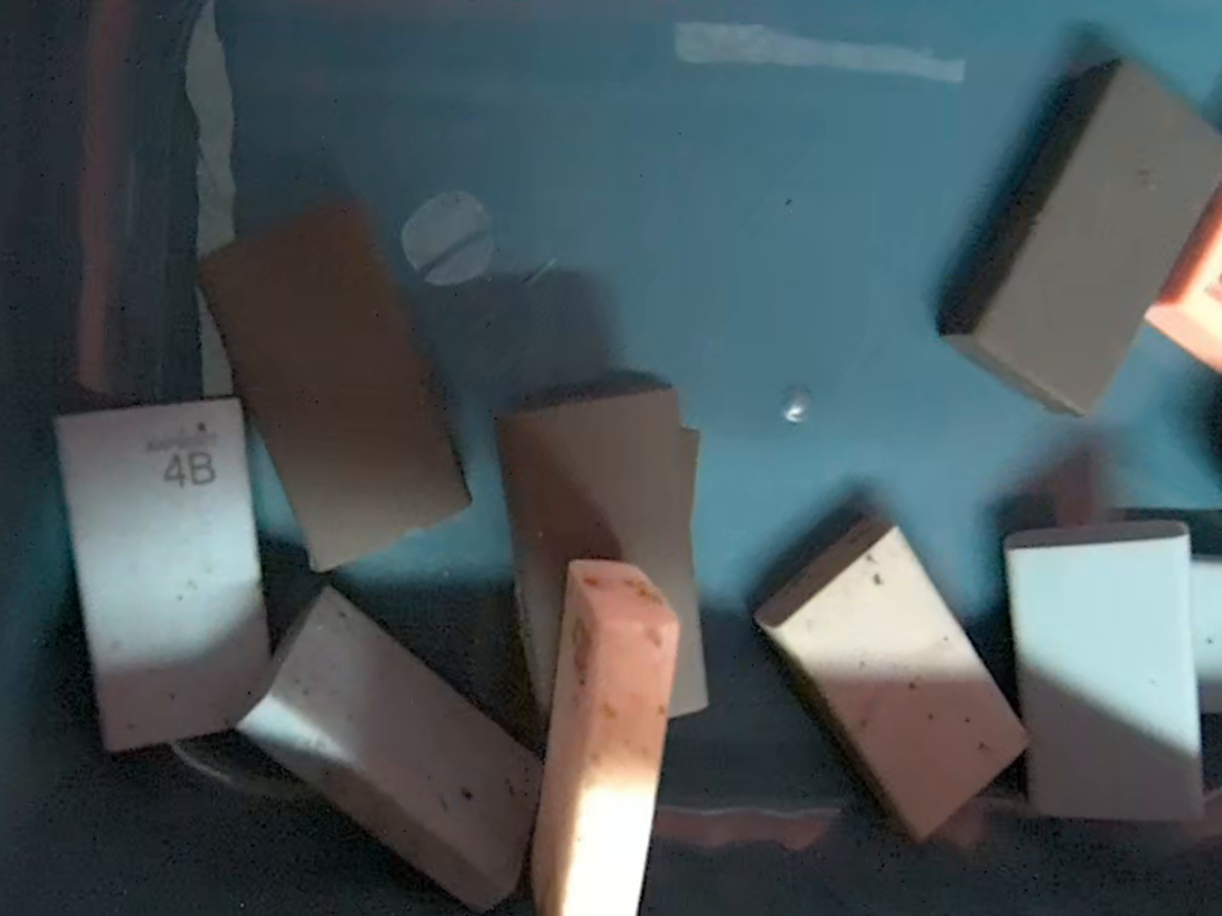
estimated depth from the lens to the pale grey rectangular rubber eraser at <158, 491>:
0.139 m
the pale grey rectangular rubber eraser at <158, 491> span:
0.044 m
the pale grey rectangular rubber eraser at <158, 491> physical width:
0.024 m
